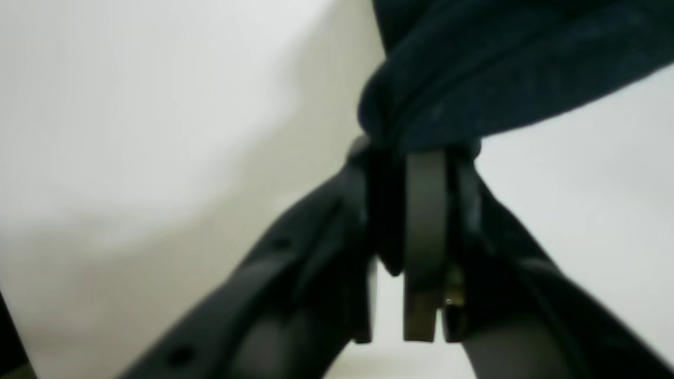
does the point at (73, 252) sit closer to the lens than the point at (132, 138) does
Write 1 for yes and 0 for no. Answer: 0
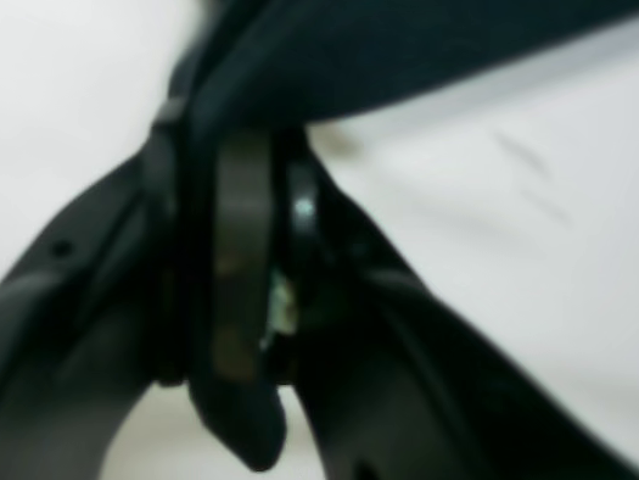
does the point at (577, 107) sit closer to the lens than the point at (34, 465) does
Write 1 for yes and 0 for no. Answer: 0
